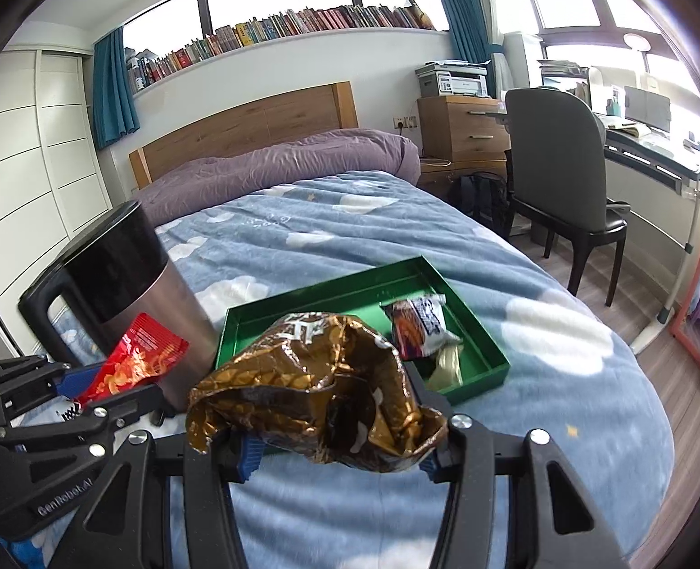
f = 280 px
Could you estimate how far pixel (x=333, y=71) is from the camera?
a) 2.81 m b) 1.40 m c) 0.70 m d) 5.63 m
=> b
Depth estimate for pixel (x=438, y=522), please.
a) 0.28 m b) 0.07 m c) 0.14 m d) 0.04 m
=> c
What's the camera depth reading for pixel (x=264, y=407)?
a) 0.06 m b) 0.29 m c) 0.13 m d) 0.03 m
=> a
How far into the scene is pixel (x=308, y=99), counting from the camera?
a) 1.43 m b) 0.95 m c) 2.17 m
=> a
